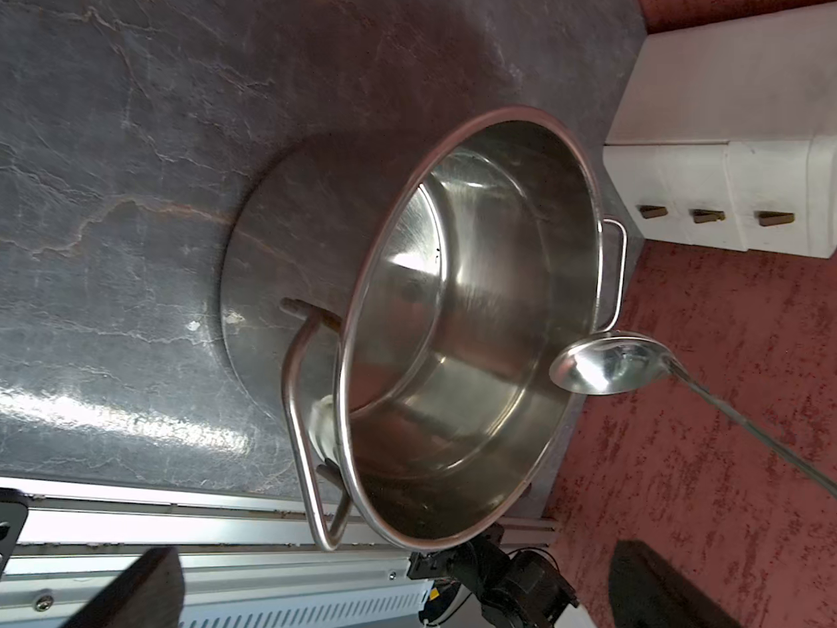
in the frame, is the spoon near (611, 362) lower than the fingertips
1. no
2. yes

1.

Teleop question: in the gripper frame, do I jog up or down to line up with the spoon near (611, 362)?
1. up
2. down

2.

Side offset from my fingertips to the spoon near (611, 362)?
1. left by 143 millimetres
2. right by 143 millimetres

2.

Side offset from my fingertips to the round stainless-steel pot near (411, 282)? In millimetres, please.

Right by 16 millimetres.

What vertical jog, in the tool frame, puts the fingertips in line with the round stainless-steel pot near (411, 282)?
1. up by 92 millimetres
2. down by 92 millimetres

2.

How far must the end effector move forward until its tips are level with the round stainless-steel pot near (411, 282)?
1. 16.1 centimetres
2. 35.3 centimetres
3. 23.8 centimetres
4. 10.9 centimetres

2.

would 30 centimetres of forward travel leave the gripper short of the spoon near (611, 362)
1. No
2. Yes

1.

